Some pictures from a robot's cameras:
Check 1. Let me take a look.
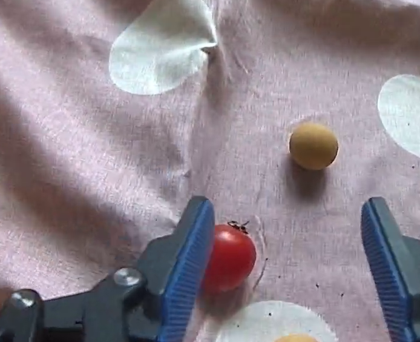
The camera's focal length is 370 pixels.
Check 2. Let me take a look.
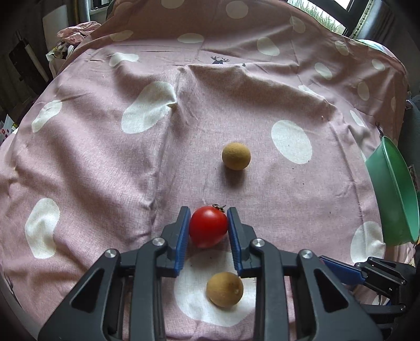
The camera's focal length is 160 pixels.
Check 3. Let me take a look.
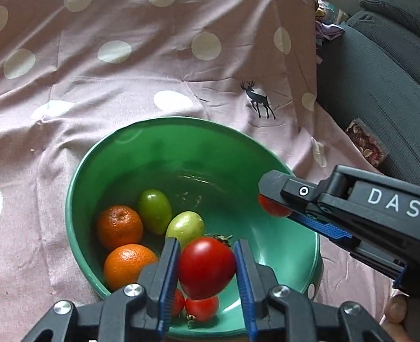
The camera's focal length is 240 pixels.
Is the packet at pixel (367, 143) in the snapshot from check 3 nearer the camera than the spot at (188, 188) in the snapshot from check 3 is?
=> no
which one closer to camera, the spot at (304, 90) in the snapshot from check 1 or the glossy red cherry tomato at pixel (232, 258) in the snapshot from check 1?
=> the glossy red cherry tomato at pixel (232, 258) in the snapshot from check 1
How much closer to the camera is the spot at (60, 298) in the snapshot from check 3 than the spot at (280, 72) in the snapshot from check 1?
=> 9.5 centimetres
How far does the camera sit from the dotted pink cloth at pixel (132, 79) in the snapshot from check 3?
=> 40.4 centimetres
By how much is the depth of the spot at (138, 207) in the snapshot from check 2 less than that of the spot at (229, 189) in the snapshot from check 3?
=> 18.7 centimetres
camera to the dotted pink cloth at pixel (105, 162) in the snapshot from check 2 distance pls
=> 11.6 centimetres
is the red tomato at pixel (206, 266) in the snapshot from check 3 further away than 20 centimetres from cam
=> no
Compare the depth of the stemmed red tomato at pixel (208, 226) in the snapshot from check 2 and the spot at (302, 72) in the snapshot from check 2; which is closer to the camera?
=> the stemmed red tomato at pixel (208, 226) in the snapshot from check 2
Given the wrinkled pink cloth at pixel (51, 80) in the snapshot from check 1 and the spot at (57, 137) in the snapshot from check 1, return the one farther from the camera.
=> the wrinkled pink cloth at pixel (51, 80) in the snapshot from check 1
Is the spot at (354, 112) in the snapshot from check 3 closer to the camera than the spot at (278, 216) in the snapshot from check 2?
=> no
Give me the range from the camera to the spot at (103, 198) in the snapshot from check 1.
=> 15.4 centimetres
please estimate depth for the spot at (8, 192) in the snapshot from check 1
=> 17.4 centimetres
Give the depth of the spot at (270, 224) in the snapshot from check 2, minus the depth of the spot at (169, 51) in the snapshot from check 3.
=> -32.8 centimetres
